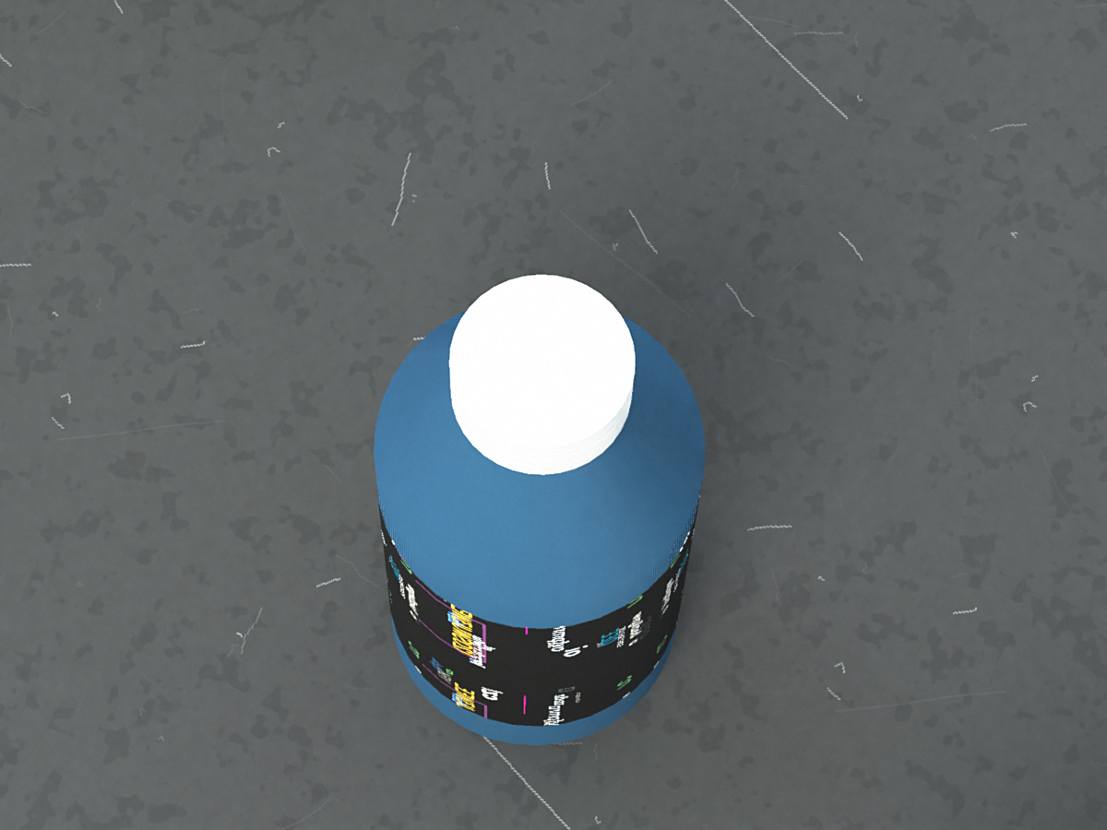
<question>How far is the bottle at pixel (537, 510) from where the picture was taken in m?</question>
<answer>Approx. 0.538m</answer>
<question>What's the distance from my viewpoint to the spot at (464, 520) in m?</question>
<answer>Approx. 0.544m</answer>
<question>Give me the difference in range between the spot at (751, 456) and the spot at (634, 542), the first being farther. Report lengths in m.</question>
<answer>Approx. 0.113m</answer>
